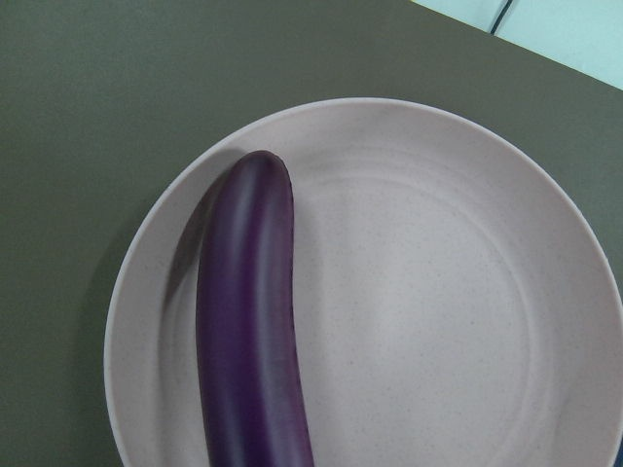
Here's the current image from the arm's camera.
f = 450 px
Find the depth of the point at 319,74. 25 cm
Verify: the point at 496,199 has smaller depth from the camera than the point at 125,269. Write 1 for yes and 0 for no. 0
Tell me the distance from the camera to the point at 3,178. 24 cm
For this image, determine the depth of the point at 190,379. 21 cm
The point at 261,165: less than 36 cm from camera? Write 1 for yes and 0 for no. 1
